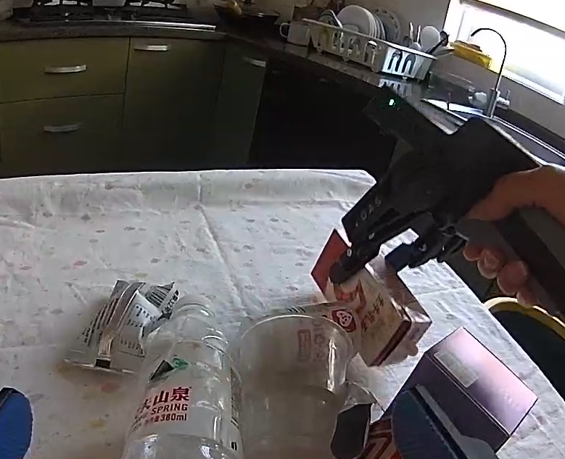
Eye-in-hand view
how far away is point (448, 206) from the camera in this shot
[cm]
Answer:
Somewhere near 26.5 cm.
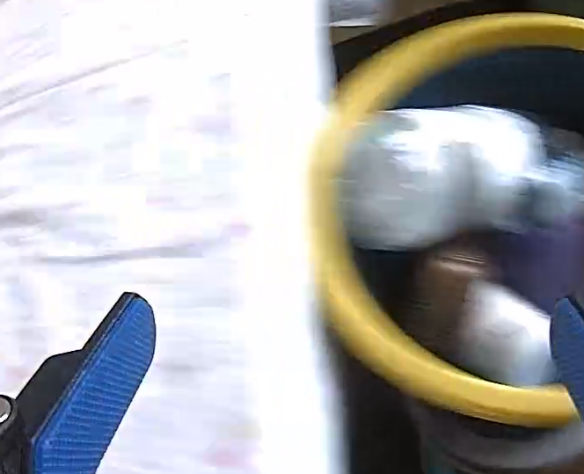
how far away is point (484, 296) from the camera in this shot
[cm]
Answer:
Somewhere near 24.9 cm.
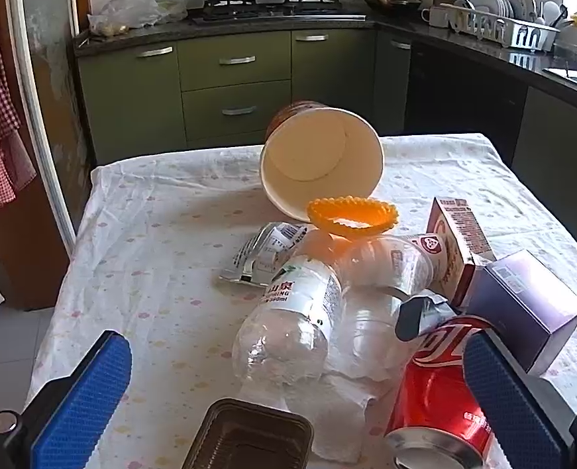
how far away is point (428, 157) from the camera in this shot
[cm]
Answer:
Somewhere near 59.1 cm.
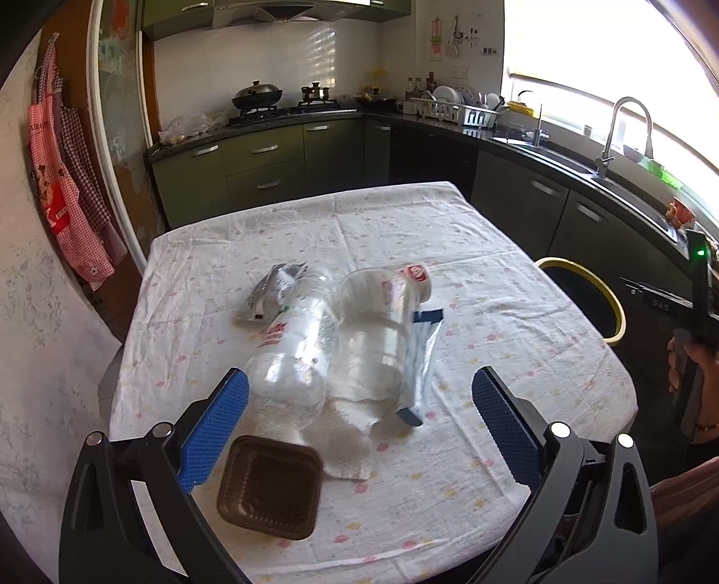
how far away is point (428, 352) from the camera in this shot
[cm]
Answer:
Somewhere near 23.4 cm.
